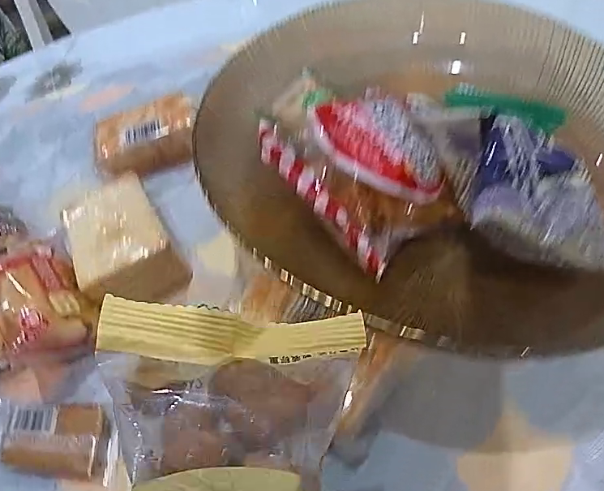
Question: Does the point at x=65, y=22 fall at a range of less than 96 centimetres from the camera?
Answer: Yes.

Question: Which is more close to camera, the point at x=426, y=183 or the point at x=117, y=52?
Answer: The point at x=426, y=183.

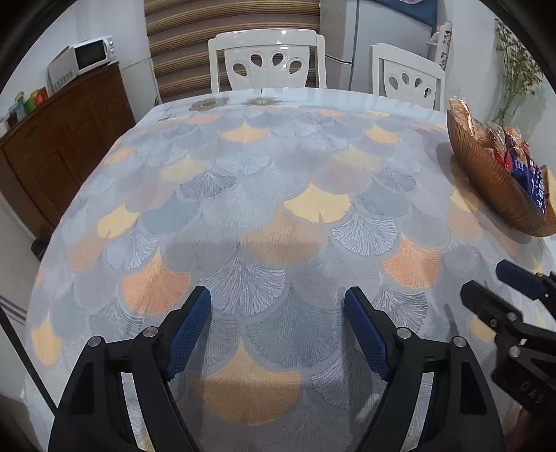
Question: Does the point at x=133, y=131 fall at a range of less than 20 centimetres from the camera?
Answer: No.

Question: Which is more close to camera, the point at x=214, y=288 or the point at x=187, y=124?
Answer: The point at x=214, y=288.

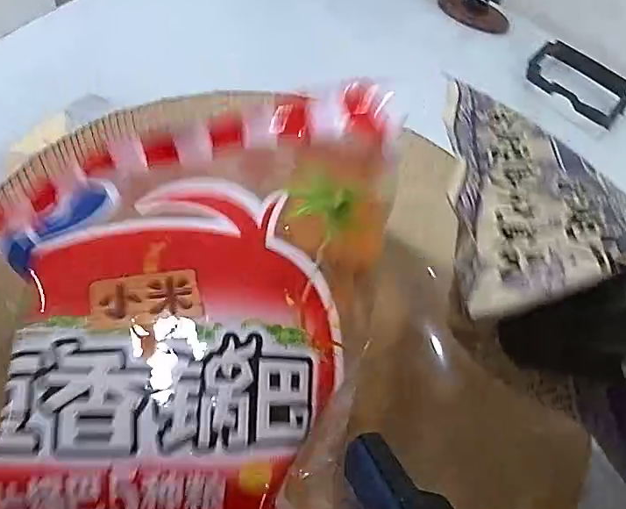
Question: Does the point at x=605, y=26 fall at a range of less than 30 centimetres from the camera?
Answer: No.

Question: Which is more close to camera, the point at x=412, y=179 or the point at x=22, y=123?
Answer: The point at x=412, y=179.

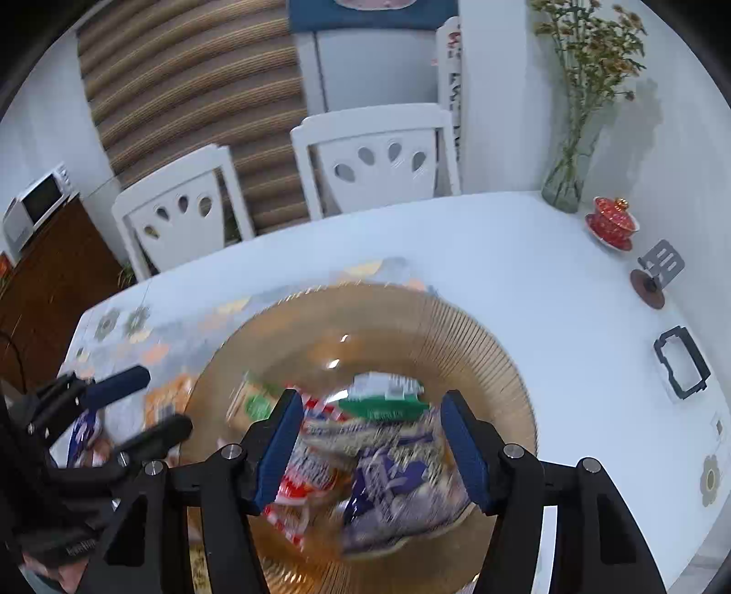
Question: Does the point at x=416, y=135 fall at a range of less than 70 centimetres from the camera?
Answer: Yes.

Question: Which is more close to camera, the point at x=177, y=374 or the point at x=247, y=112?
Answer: The point at x=177, y=374.

